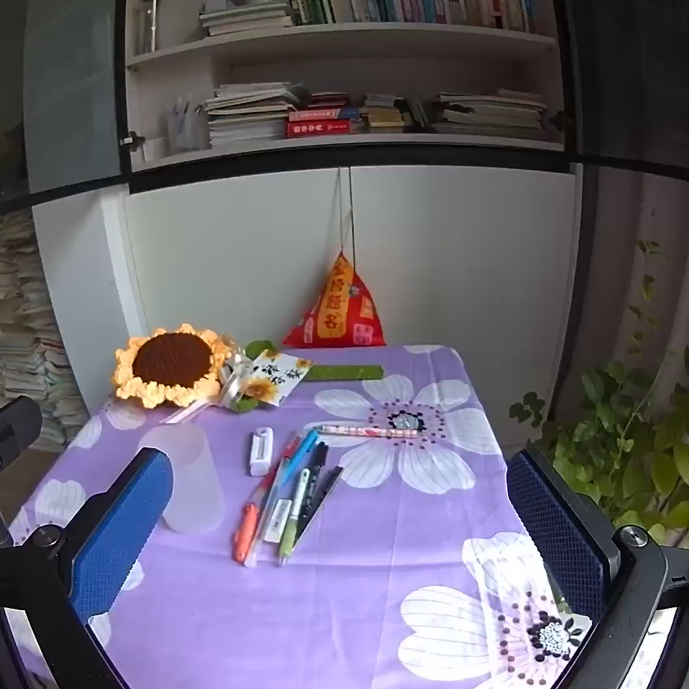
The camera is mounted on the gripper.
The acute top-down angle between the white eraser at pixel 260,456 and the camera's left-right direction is 83°.
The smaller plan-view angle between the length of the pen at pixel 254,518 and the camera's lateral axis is 80°.
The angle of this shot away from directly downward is 63°.
